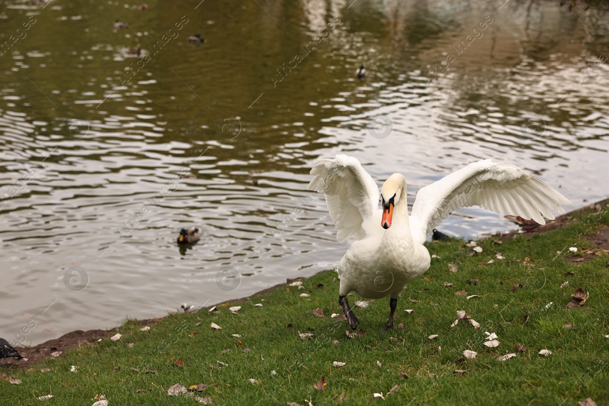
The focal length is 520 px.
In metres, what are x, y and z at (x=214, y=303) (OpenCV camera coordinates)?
(-1.92, 2.15, 11.02)

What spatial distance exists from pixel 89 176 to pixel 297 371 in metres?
12.4

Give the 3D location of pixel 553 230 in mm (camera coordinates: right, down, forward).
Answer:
(5308, 593, 11047)

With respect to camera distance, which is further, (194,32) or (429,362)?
(194,32)

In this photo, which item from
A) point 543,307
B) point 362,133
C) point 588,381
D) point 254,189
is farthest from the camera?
point 362,133

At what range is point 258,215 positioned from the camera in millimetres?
14312

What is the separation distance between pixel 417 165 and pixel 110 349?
12.0 m

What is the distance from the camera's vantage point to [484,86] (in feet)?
88.4

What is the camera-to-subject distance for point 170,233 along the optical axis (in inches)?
536

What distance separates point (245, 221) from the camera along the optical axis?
14.0 meters

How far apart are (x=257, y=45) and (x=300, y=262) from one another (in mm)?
23486

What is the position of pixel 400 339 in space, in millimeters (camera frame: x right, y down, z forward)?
(1269, 1806, 6863)

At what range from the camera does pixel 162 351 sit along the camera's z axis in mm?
7898

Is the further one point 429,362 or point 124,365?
point 124,365

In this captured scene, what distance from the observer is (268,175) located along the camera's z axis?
1661 cm

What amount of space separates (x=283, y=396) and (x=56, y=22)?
124 feet

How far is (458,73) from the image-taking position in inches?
1163

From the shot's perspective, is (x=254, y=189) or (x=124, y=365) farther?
(x=254, y=189)

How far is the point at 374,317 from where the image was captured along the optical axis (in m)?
8.21

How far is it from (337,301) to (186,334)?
265 centimetres

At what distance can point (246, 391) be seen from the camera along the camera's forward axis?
19.0 ft

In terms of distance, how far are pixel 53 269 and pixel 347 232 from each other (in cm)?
746

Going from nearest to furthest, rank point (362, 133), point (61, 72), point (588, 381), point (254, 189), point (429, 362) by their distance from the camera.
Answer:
point (588, 381)
point (429, 362)
point (254, 189)
point (362, 133)
point (61, 72)
